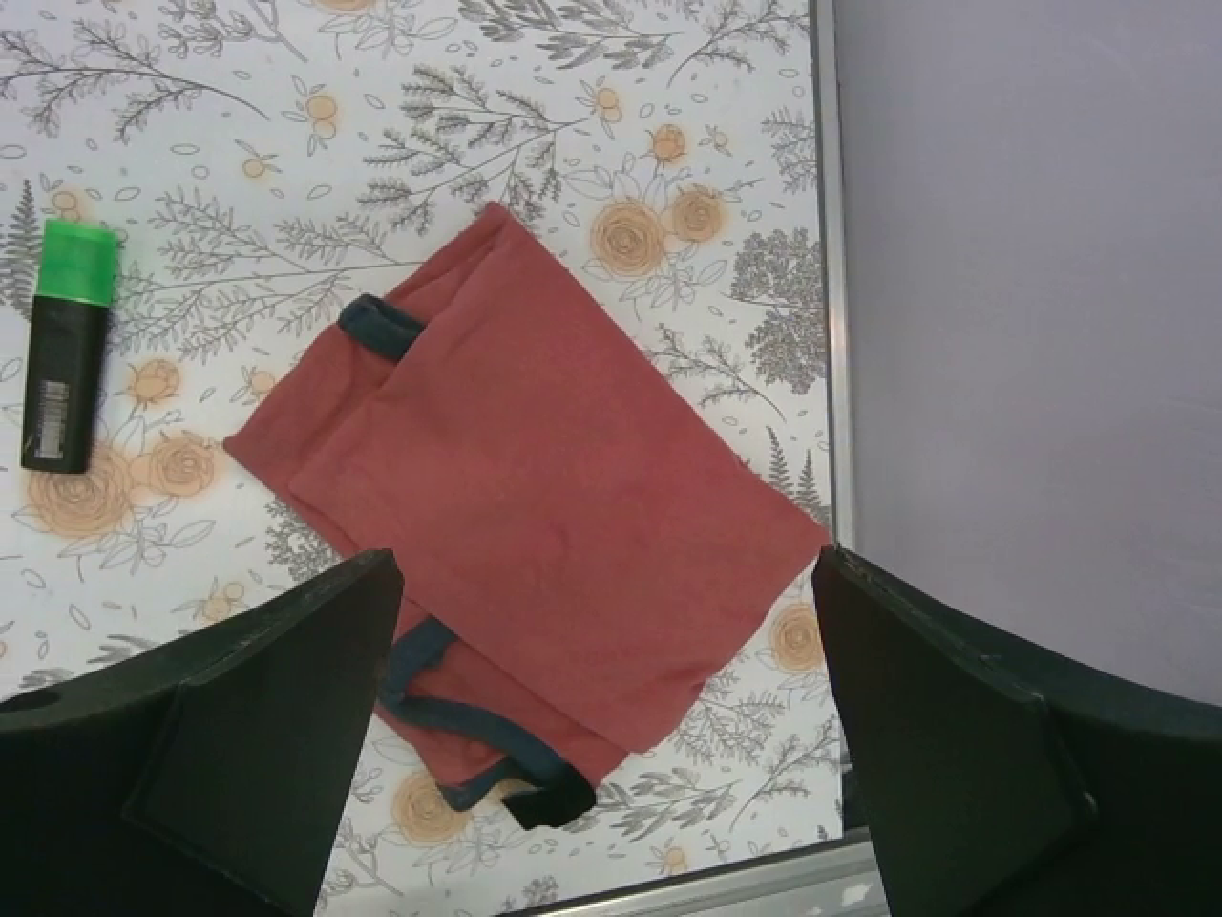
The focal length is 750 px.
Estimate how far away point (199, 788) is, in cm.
7.8
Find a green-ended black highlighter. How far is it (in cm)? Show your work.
Location: (73, 295)
Opposite edges: (48, 470), (83, 226)
Apparent size = √((83 − 48)² + (470 − 226)²) = 246 px
Physical size ≈ 10.3 cm
Distance from the camera = focal length × physical size ÷ apparent size = 750 × 10.3 ÷ 246 = 31.4 cm
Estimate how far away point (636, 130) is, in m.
0.385
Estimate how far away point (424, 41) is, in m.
0.356
